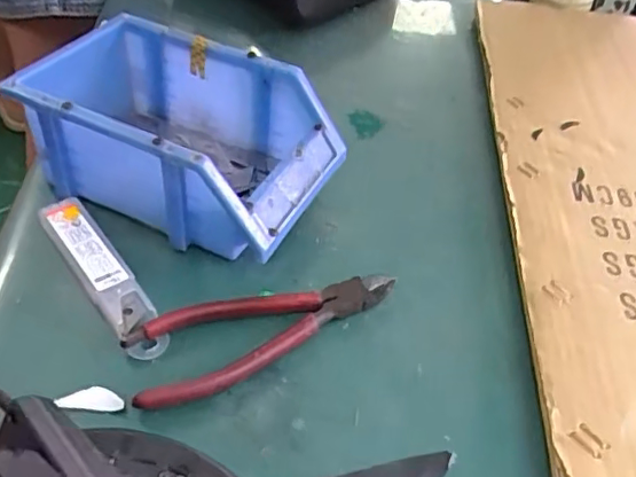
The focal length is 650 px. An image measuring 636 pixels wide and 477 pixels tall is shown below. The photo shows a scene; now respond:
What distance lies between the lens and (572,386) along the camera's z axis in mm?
332

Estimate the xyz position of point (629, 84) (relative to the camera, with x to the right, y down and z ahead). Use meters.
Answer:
(0.268, -0.132, 0.558)

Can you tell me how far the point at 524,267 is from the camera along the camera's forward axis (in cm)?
39.9

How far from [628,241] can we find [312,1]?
0.364 meters

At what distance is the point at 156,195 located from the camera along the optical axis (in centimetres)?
38.9

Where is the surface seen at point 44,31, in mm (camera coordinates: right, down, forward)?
(-303, -229, 719)

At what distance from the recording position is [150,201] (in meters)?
0.398

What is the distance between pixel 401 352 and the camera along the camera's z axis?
1.181 feet

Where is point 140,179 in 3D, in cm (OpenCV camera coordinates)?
(-10.6, -3.5, 38.6)

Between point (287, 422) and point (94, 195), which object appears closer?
point (287, 422)

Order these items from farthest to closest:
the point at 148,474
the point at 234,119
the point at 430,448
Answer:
1. the point at 234,119
2. the point at 430,448
3. the point at 148,474

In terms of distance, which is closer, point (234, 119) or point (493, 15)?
point (234, 119)

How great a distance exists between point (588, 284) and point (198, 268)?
9.21 inches

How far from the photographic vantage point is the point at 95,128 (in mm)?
371

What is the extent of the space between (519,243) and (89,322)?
0.263 metres

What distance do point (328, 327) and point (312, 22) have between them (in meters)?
0.368

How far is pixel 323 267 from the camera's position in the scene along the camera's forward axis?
398 millimetres

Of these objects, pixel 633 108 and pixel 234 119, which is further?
pixel 633 108

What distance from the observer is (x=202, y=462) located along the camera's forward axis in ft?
0.827

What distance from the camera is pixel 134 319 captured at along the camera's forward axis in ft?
1.169

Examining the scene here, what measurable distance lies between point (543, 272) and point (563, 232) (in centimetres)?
4.2

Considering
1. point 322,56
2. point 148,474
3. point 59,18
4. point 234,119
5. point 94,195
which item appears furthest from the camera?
point 59,18

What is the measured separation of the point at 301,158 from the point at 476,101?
0.212 metres
